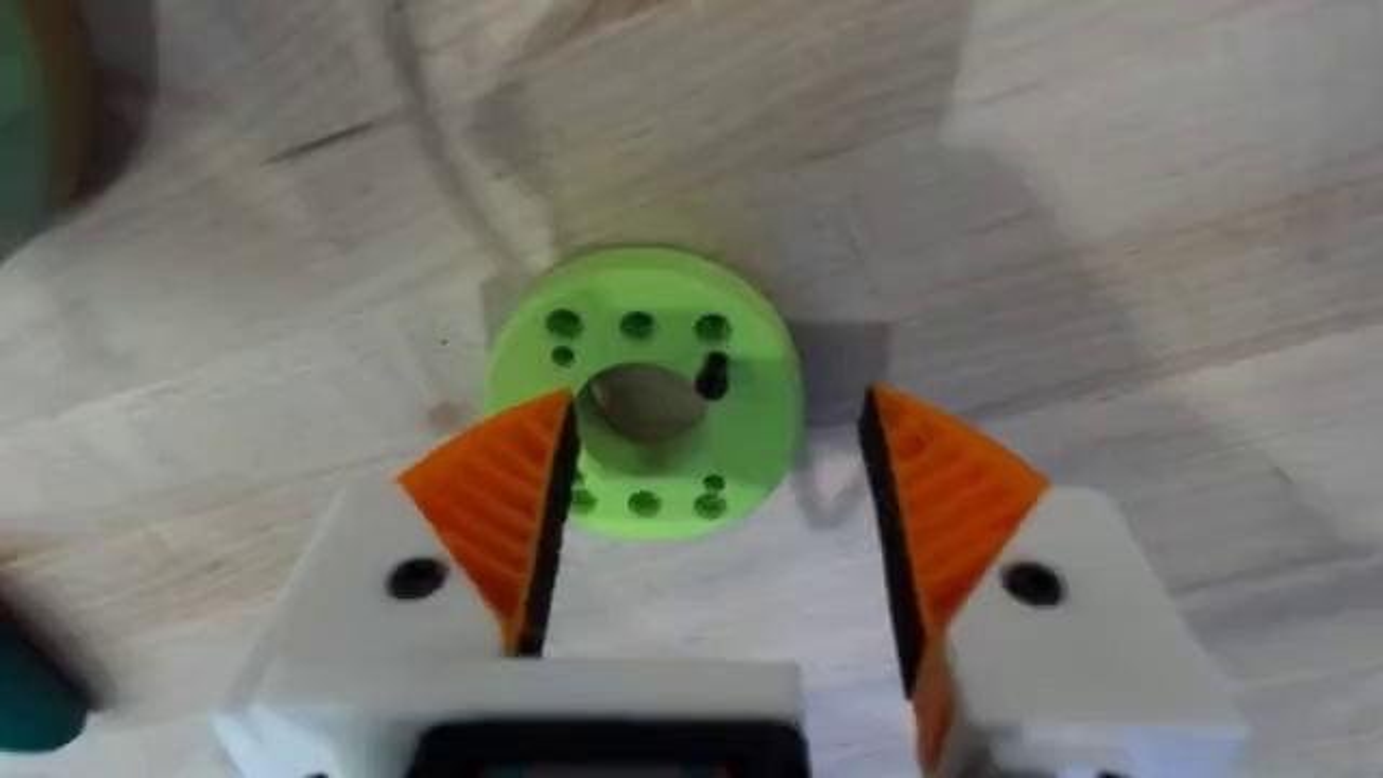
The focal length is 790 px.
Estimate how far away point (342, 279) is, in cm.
22.1
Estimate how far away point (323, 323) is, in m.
0.23
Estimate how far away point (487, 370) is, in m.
0.21
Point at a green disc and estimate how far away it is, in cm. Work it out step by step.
Location: (640, 327)
Opposite edges: (558, 268), (751, 510)
Span in pixels = √((751 − 558)² + (510 − 268)²) = 310 px
True span ≈ 8.7 cm
Depth = focal length × true span / span in pixels = 790 × 8.7 / 310 = 22.2 cm
